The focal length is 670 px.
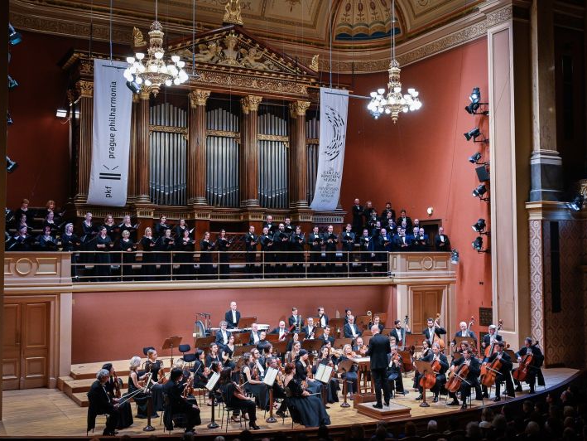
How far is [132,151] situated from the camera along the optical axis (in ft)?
55.8

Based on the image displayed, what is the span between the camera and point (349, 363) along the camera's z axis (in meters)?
11.8

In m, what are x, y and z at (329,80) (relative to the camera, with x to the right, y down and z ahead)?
(1.10, -4.30, 20.58)

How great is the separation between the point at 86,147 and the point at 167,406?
8.38 m

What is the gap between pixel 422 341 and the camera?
13.9 meters

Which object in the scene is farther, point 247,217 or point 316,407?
point 247,217

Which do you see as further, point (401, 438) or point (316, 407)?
point (316, 407)

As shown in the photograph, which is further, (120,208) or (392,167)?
(392,167)

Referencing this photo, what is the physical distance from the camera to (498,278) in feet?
52.4

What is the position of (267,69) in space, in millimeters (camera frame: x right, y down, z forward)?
(-702, -4137, 18297)

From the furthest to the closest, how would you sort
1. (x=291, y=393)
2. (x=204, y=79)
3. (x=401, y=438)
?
1. (x=204, y=79)
2. (x=291, y=393)
3. (x=401, y=438)

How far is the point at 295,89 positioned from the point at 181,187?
4.22 metres

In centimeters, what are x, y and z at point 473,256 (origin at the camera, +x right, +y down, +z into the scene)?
(460, 92, 1703)

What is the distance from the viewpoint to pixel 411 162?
63.9ft

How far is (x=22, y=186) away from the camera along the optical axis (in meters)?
16.9

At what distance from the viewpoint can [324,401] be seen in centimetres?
1161

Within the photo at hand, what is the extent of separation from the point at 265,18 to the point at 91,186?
8170 mm

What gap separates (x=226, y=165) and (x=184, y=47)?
3.24 meters

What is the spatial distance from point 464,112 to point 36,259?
36.3 ft

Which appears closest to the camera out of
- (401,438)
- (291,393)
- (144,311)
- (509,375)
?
(401,438)

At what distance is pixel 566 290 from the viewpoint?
15629mm

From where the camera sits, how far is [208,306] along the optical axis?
1538 cm

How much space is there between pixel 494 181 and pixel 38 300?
10666mm
